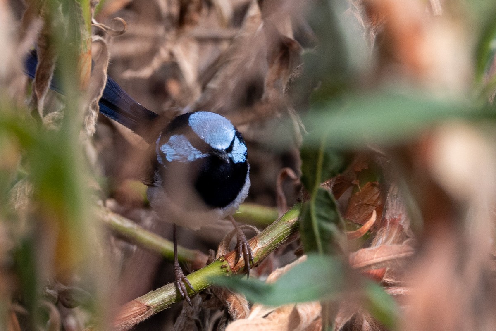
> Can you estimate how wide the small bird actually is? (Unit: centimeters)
Roughly 5 cm
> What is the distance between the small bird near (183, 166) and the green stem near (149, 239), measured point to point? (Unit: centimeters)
Roughly 3 cm
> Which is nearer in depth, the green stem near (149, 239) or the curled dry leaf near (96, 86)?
The curled dry leaf
